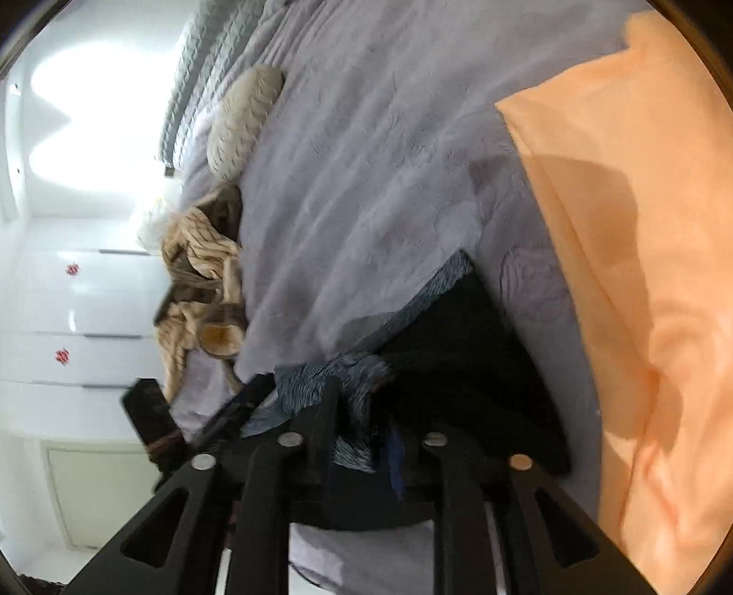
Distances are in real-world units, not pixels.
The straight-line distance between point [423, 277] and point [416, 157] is 0.091 m.
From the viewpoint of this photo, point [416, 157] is 0.193 m away.
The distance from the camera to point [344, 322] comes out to 0.255 m.
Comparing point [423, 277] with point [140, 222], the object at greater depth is point [140, 222].
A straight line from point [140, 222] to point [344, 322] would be 2.389 m long.
